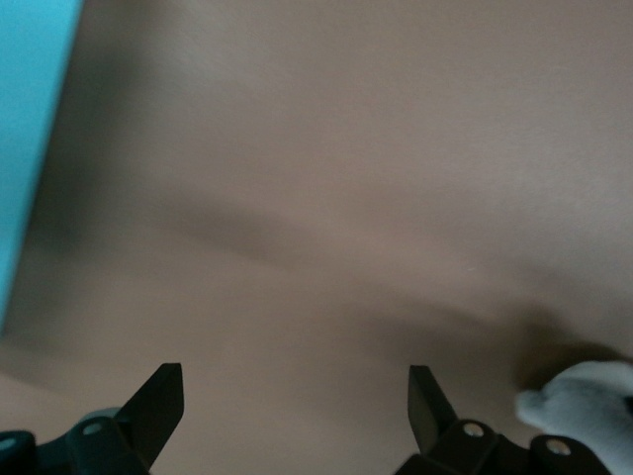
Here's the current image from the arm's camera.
Q1. From the wrist camera view, how far is the plush toy from the fingertips, in cm? Answer in JSON.
A1. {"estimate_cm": 22.1}

